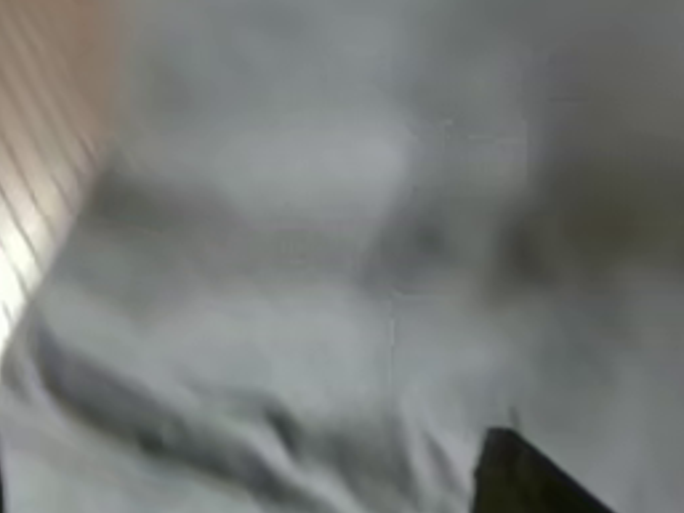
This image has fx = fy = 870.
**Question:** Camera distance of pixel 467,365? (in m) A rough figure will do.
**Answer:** Roughly 0.22 m from the viewpoint.

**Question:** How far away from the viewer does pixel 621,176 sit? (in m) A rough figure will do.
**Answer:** 0.21 m from the camera.

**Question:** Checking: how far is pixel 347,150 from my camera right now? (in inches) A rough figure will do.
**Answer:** 8 in or so.

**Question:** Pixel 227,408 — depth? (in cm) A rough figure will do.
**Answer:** It's about 22 cm away.

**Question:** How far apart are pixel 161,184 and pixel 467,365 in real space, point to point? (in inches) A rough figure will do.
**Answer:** About 3 in.

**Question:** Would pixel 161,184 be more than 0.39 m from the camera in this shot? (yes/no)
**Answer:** No.

